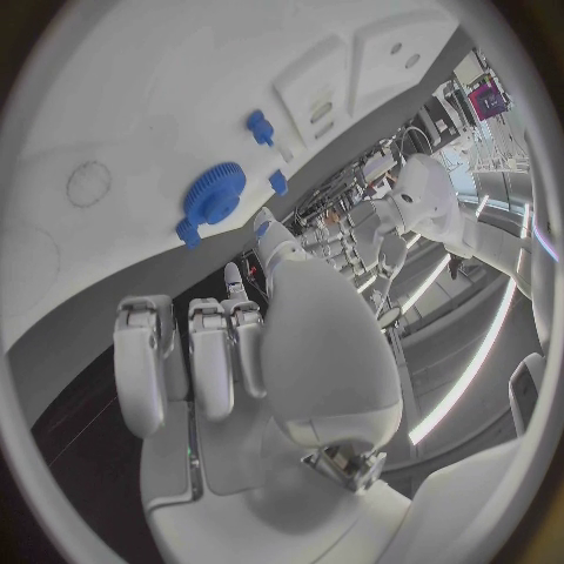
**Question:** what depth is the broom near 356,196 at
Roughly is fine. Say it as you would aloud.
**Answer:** not in the image

